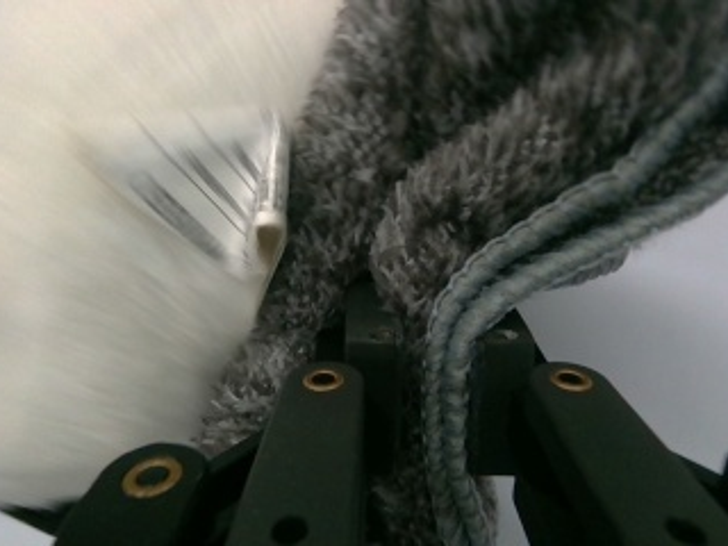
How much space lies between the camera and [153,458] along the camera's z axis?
0.06 m

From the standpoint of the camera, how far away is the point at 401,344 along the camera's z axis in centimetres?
8.0

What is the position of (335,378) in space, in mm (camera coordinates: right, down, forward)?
(-4, 15, 71)

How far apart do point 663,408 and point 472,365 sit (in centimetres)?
9.4

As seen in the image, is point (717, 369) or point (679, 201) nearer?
point (679, 201)

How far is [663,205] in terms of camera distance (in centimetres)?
7.1

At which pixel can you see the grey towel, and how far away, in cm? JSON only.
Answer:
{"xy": [578, 146], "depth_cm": 7.2}

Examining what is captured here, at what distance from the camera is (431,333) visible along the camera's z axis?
7.9 cm

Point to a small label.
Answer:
(267, 199)

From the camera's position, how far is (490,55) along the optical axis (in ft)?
0.25

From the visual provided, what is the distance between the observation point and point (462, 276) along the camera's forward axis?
0.253 ft

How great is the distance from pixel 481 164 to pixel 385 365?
34mm

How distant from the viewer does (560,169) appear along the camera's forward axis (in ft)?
0.24

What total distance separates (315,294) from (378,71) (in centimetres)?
4.1

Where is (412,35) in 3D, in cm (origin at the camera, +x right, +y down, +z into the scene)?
(0.8, -3.9, 8.0)

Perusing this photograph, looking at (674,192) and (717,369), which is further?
(717,369)

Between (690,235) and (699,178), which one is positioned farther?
(690,235)

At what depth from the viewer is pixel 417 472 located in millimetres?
84

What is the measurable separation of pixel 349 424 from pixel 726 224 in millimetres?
149
